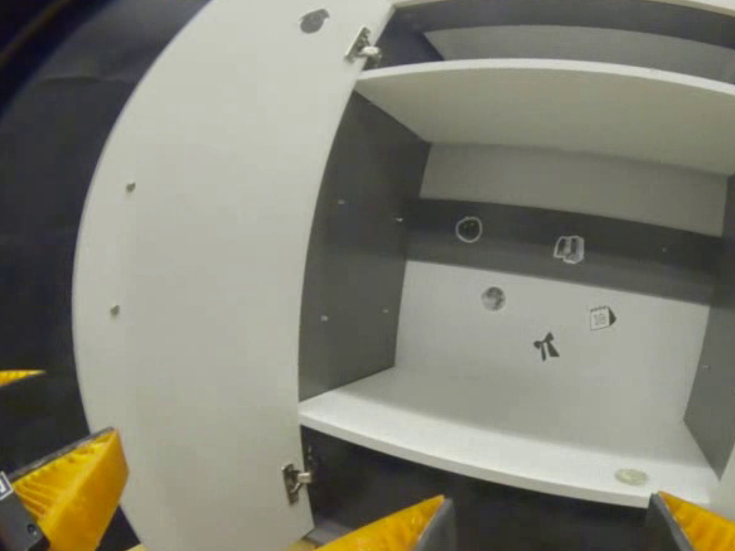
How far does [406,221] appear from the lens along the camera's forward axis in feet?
2.198

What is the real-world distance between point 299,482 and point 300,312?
0.234 metres

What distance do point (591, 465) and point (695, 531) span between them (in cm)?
30.7

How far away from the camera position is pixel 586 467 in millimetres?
313

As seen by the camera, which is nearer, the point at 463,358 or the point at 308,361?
the point at 308,361

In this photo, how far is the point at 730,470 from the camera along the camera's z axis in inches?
7.60

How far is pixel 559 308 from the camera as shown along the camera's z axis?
1.799 ft

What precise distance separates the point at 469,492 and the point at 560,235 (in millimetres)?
475

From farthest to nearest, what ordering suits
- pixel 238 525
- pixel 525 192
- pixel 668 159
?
pixel 525 192 > pixel 668 159 > pixel 238 525

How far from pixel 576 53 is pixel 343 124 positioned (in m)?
0.356

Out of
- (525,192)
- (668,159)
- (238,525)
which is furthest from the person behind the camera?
(525,192)

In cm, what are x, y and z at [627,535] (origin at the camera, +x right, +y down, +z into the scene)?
(31.9, 40.6, 35.6)

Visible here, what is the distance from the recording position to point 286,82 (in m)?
0.370

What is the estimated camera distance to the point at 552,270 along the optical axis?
1.835 feet

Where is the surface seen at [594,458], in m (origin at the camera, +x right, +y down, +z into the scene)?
(0.226, 0.219, 0.332)

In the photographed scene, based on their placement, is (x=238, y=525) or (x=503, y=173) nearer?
(x=238, y=525)

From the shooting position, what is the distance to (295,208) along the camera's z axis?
434 mm

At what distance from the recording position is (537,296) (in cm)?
56.9

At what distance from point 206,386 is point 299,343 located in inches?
5.79

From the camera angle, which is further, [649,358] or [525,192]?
[525,192]

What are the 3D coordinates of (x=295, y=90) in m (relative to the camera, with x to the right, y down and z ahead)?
(-0.100, -0.220, 0.385)

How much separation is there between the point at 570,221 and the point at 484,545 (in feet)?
1.781

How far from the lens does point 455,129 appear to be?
0.578 metres
